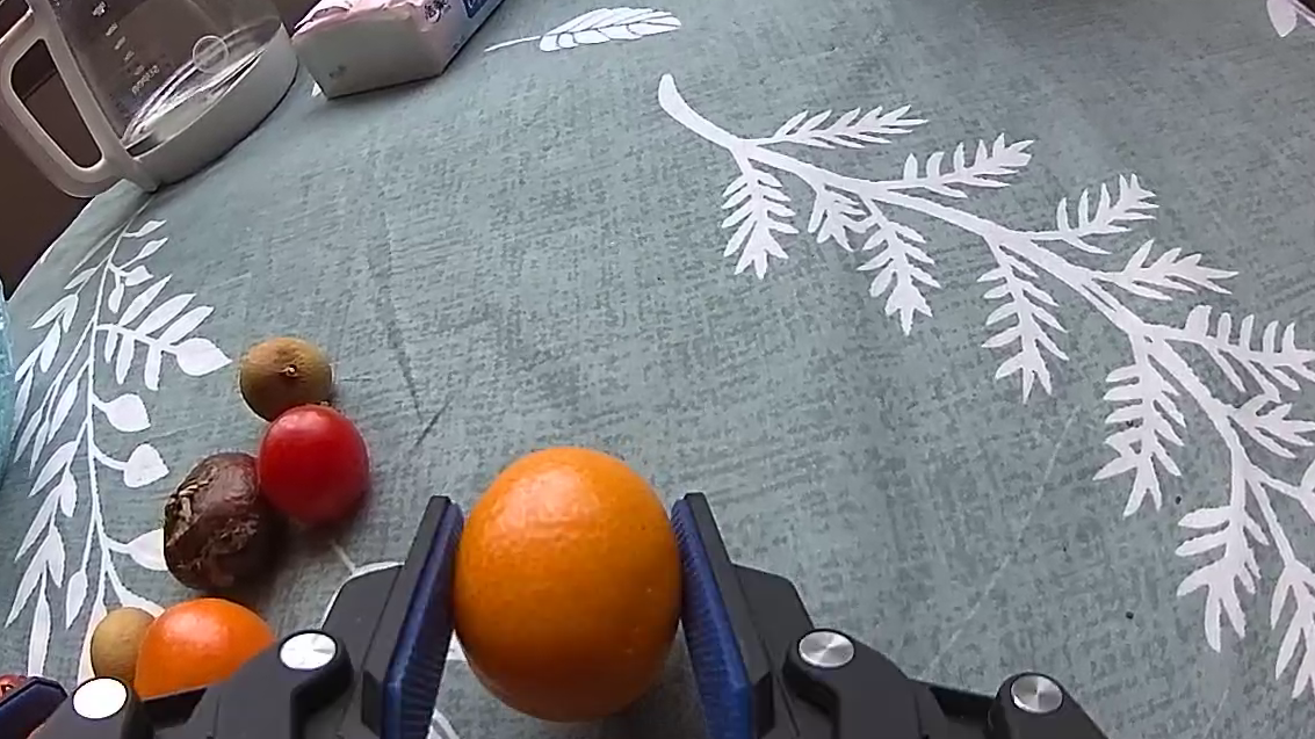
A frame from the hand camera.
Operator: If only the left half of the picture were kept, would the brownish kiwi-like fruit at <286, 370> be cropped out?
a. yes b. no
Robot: b.
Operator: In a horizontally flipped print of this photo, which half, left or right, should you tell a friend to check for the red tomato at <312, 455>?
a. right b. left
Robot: a.
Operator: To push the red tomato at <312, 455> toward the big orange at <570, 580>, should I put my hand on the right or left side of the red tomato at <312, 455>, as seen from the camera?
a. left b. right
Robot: a.
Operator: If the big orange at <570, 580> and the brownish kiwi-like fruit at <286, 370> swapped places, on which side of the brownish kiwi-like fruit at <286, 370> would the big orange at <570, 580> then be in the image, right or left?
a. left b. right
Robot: a.
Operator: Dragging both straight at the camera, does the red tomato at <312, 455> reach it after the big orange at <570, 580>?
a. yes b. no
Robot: a.
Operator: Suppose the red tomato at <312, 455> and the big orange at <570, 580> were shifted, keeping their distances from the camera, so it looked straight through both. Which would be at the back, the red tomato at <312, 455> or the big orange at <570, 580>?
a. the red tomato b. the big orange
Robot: a.
